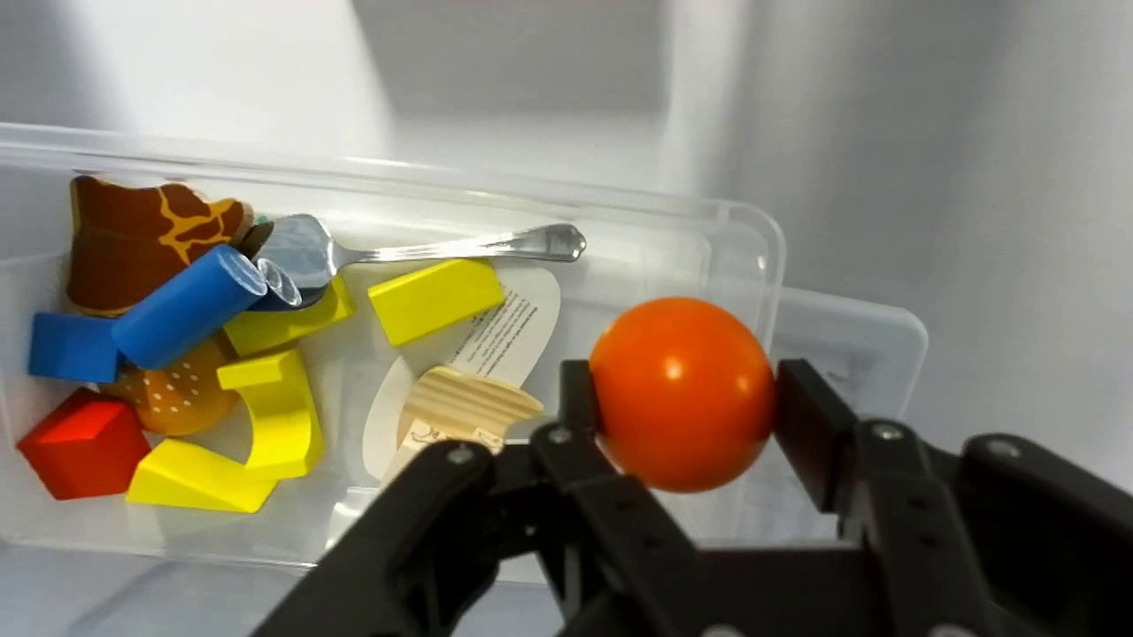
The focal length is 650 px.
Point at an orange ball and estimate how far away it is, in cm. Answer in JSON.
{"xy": [681, 393], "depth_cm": 14.9}
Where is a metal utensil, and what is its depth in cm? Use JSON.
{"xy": [460, 249], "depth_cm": 32.1}
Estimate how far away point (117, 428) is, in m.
0.31
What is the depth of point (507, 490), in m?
0.12
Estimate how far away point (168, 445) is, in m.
0.33
